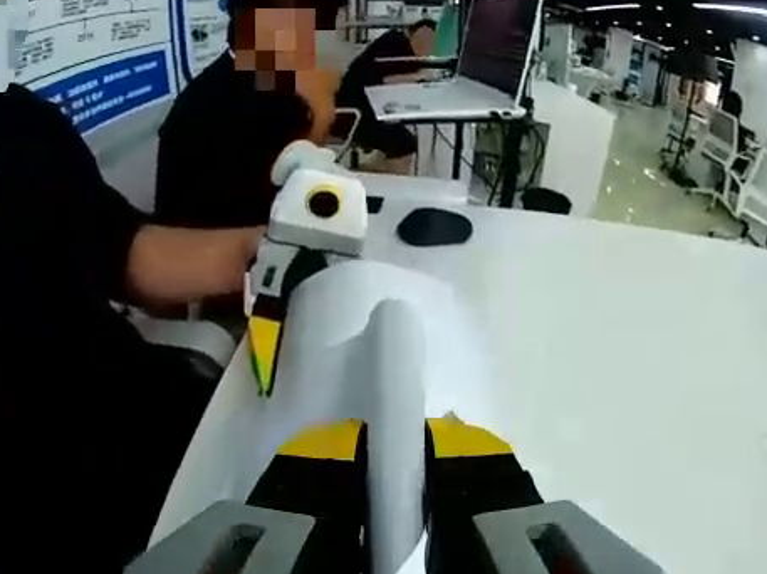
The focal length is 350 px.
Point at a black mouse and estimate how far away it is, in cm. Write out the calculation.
Position in the image: (427, 227)
Edge pixels: (398, 227), (472, 227)
Span in the image = 472 - 398 = 74 px
Real span ~ 10.2 cm
Depth = focal length * real span / span in the image = 350 * 10.2 / 74 = 48.2 cm
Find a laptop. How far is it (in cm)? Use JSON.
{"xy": [485, 89], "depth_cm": 63.7}
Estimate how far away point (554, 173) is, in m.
1.86
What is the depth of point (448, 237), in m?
0.47
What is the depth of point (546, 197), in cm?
169.8
